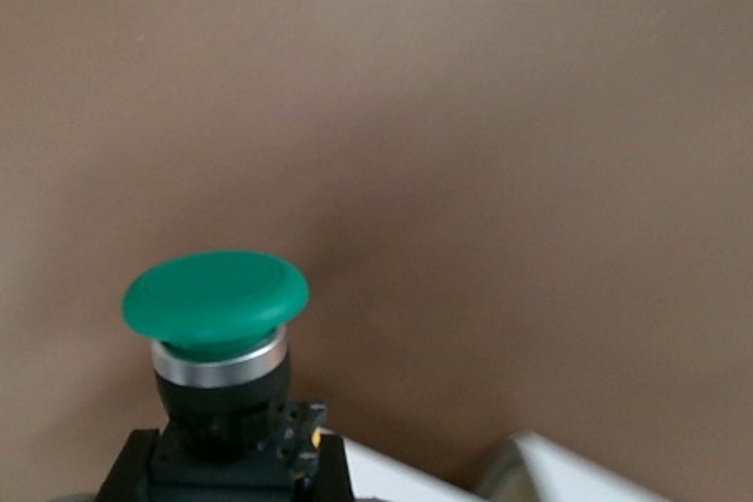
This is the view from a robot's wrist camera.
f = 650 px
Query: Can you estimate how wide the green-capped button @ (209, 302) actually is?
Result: 3.7 cm
